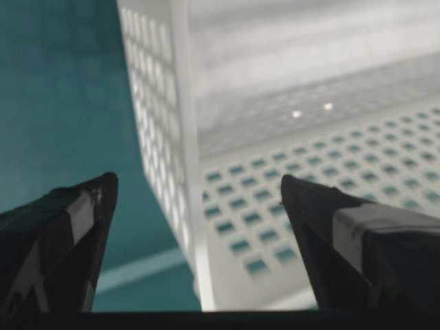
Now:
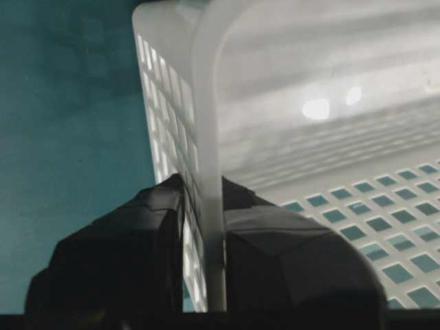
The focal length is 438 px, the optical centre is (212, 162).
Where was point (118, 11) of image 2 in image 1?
out of view
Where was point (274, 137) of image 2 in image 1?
[254, 102]
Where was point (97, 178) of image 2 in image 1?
[104, 136]
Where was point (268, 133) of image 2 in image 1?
[248, 98]
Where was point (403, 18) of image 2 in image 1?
out of view
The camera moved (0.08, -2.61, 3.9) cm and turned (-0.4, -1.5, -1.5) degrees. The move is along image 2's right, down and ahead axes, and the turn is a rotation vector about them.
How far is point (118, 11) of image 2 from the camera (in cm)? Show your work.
Same point in image 1: out of view, so can't triangulate
Depth by eye ≈ 19.0 cm
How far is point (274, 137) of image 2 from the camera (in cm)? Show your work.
Same point in image 1: (254, 102)
Lens distortion: small
With the camera's turn undone = (254, 102) rotated by (0.4, 1.5, 1.5) degrees = (267, 100)
Parallax in y = 100 − 137 = -37 px
Pixels from centre = 100 − 162 = -62 px
Depth = (focal length × move down − pixels from centre × move ahead) / parallax = (438 × (-2.61) − (-62) × 3.9) / (-37) = (-1143.18 − (-241.8)) / (-37) = -901.38 / (-37) = 24.4 cm
